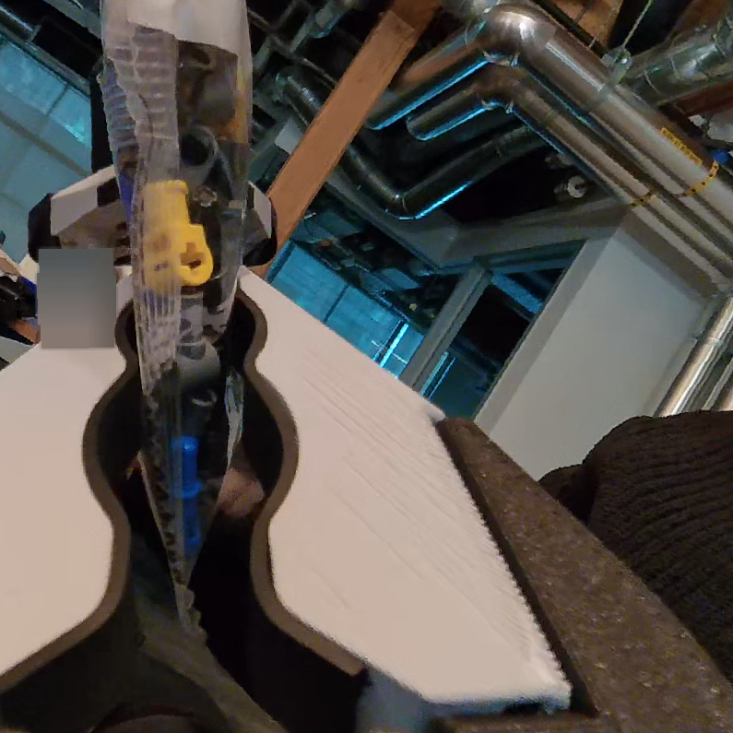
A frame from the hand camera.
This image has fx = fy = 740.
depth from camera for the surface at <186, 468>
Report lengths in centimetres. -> 11.6 centimeters
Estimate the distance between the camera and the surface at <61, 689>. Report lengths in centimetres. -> 6.4 centimeters
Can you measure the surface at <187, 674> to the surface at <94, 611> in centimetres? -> 51.3 centimeters
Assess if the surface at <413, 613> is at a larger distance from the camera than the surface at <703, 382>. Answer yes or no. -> no
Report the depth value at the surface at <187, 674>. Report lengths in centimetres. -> 52.6 centimeters
